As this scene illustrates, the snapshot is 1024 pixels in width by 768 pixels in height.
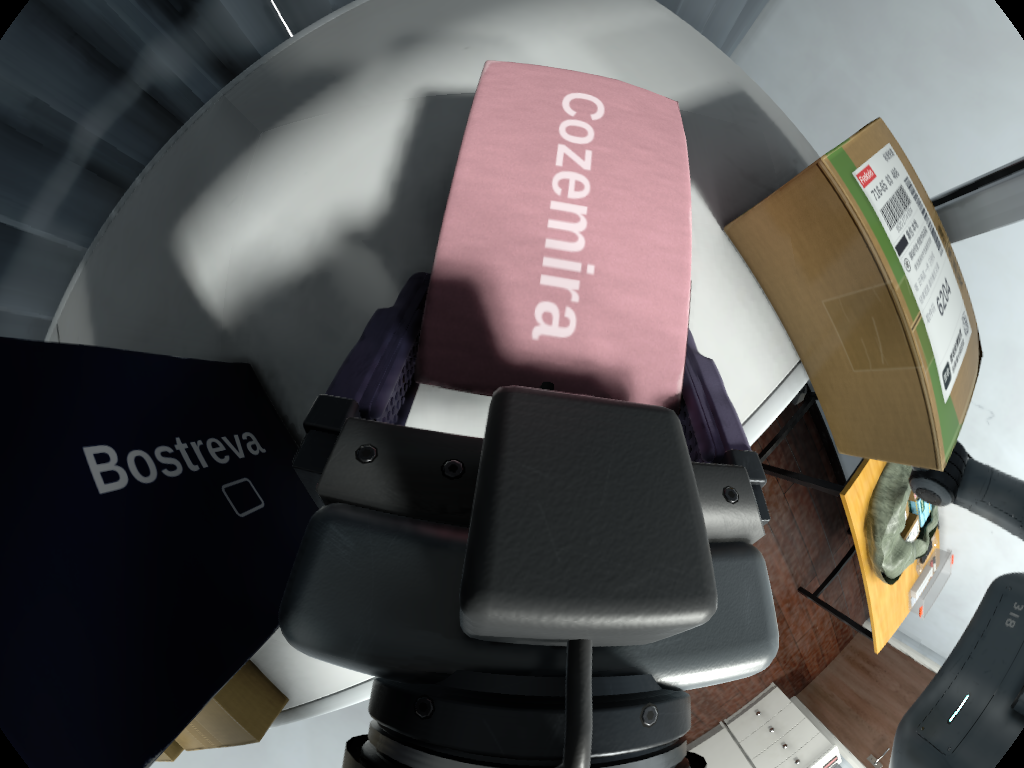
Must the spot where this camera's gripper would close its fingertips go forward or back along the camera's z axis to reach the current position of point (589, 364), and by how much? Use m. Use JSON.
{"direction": "back", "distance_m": 0.043}

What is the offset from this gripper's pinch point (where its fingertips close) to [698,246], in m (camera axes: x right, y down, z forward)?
(0.097, -0.054, 0.039)

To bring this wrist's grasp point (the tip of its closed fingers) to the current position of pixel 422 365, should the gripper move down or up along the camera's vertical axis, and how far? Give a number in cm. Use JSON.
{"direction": "down", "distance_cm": 2.3}

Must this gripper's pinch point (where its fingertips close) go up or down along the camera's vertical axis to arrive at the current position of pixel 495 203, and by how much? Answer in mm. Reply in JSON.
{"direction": "up", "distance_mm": 31}

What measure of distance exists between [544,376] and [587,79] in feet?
0.407

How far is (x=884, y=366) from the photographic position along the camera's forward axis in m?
0.126

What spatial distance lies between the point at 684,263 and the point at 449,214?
8.1 centimetres

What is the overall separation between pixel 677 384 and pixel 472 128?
11.5 centimetres

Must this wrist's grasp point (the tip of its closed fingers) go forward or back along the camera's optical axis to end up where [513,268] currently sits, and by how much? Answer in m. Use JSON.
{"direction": "back", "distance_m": 0.043}

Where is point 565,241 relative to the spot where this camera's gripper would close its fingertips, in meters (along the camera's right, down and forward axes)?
(0.002, -0.017, -0.042)

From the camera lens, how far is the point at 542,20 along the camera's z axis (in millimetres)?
195

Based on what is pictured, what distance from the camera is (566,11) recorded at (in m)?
0.196

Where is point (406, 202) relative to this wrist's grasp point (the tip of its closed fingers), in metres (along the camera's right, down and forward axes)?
(-0.076, -0.076, 0.036)

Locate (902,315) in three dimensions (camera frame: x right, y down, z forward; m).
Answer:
(0.182, -0.032, 0.102)

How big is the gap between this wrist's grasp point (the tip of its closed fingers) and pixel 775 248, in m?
0.142

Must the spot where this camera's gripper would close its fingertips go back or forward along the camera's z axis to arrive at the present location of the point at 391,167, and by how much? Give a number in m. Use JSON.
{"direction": "forward", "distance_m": 0.036}

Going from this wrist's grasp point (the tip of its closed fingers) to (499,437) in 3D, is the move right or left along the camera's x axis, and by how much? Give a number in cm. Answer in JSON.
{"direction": "left", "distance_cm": 1.7}

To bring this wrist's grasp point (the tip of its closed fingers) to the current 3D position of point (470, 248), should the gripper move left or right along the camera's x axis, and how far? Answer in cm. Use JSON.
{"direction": "left", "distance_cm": 2.8}

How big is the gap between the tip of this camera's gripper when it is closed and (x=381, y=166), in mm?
145

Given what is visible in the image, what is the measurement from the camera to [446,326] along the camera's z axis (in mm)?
111
